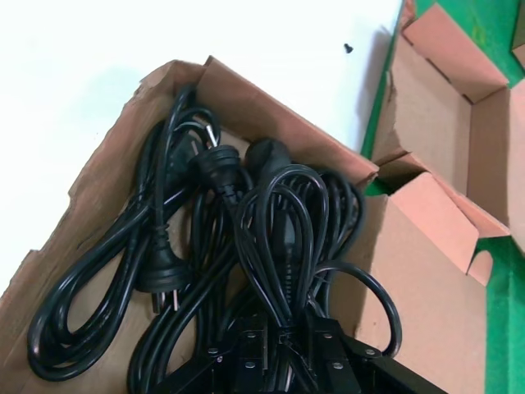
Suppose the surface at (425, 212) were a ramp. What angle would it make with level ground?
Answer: Approx. 26 degrees.
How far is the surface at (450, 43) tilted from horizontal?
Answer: Approx. 81 degrees.
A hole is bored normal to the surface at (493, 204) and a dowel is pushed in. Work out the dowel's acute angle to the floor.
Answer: Approx. 6 degrees.
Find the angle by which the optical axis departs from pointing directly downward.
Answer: Approx. 32 degrees.
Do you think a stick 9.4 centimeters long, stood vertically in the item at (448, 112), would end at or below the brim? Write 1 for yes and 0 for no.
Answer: 0
